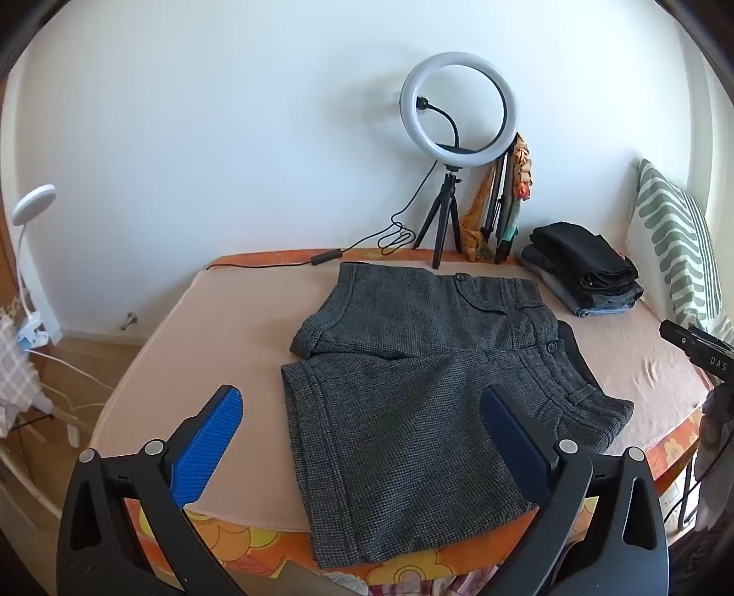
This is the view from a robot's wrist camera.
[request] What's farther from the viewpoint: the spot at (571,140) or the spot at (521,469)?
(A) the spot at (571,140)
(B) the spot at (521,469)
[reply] A
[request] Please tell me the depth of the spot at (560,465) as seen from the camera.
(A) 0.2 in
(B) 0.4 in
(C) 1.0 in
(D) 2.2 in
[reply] D
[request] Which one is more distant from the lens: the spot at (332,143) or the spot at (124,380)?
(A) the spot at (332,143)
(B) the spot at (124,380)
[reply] A
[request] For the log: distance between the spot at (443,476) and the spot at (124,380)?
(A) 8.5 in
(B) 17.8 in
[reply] B
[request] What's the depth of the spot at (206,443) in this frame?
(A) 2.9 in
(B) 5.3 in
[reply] A
